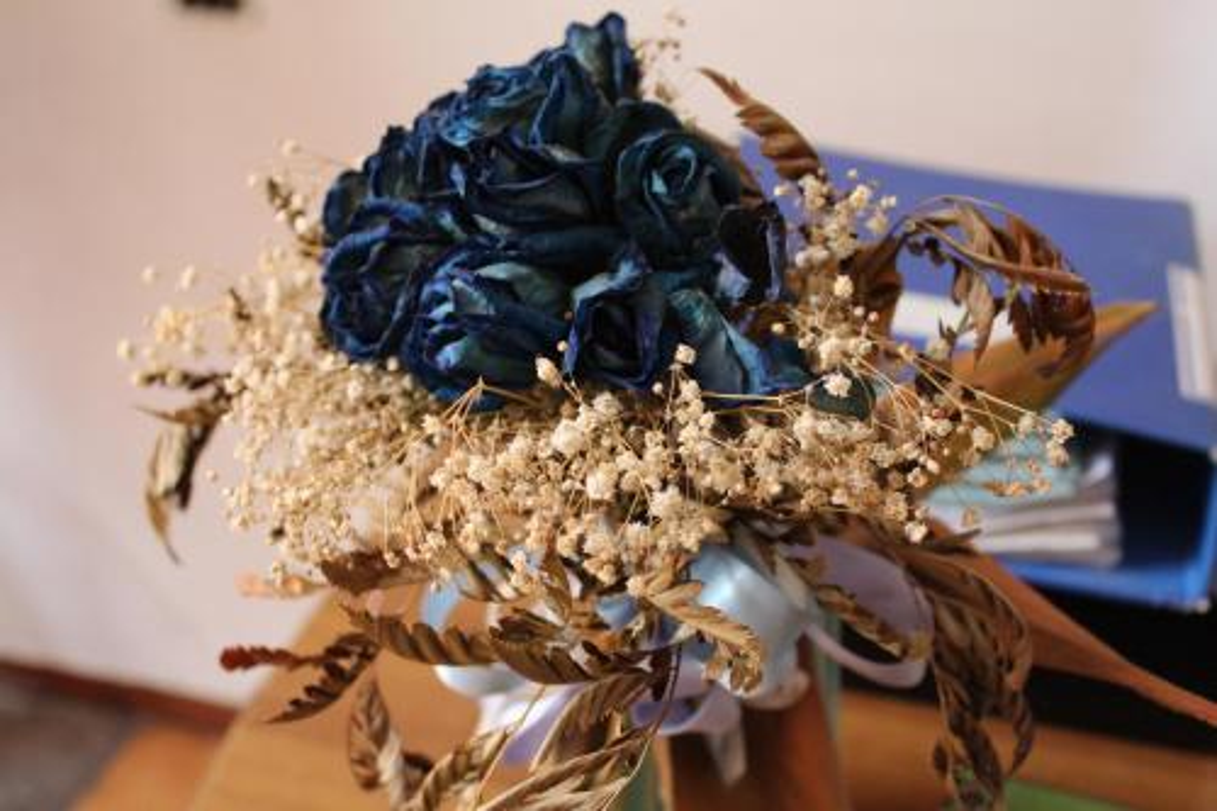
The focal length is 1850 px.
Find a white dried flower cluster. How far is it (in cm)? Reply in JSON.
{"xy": [580, 437], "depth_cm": 49.9}
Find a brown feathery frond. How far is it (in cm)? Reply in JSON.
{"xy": [974, 673], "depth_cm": 58.3}
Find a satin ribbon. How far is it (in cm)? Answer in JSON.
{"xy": [694, 690], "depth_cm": 59.6}
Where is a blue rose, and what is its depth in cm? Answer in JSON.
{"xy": [485, 322], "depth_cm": 50.8}
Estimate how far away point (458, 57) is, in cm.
102.7
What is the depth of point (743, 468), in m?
0.514
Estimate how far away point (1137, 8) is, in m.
0.919
